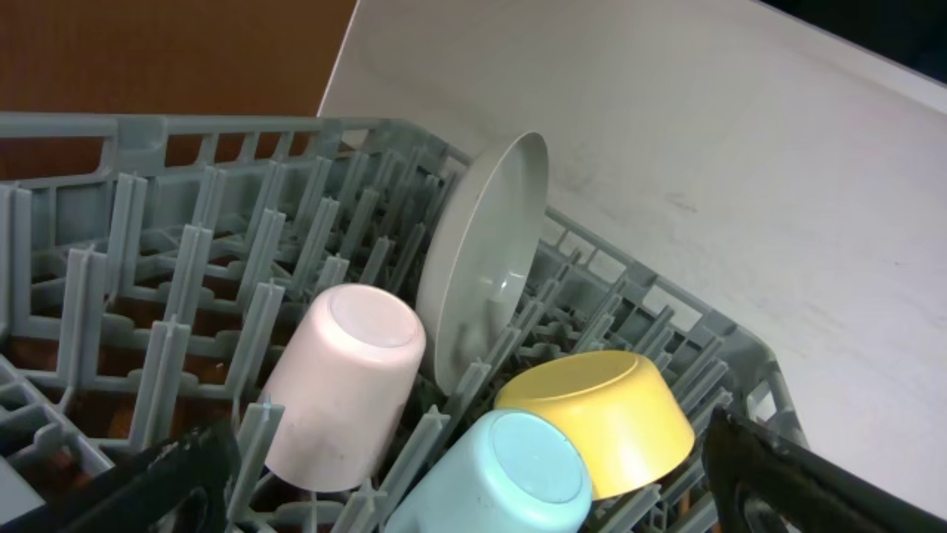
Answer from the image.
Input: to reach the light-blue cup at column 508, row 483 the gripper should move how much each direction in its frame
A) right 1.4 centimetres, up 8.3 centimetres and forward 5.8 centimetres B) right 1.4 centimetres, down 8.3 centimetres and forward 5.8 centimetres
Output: B
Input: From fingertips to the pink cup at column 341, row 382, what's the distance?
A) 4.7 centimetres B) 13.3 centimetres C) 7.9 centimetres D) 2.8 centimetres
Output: B
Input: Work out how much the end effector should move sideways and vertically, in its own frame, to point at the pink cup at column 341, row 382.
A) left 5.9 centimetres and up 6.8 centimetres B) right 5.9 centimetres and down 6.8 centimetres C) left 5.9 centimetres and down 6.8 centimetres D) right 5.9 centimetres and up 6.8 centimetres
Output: C
